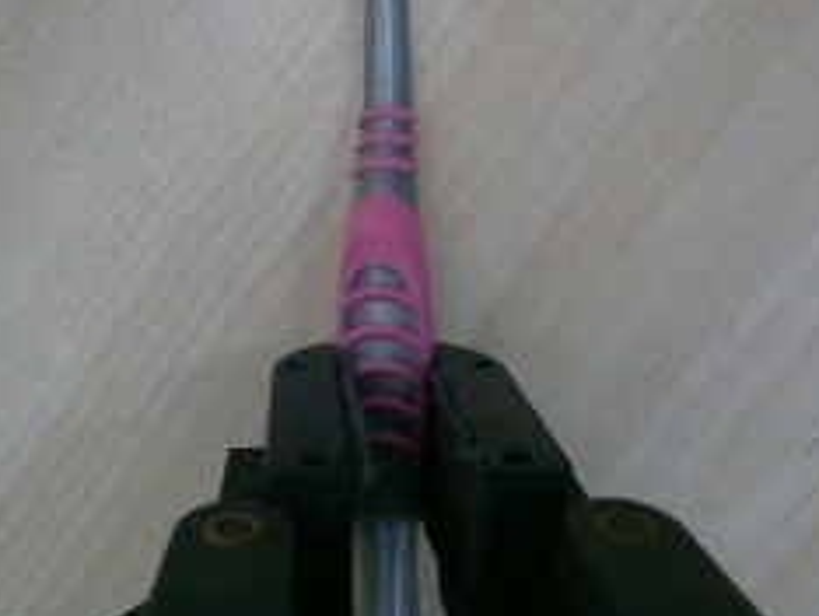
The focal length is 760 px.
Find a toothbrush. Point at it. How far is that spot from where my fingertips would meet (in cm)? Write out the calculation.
Where the fingertips would meet: at (387, 404), depth ≈ 11.4 cm
Toothbrush: at (386, 323), depth ≈ 8.8 cm
Forward = object depth - fingertip depth = 8.8 - 11.4 = -2.6 cm
Right of the fingertips ≈ -0.2 cm
Down from the fingertips ≈ -1.1 cm
Straight-line distance = √(forward² + right² + down²) = √((-2.6)² + (-0.2)² + (-1.1)²) = 2.8 cm
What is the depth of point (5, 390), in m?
0.112
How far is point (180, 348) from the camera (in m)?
0.112
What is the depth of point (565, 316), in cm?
11.1
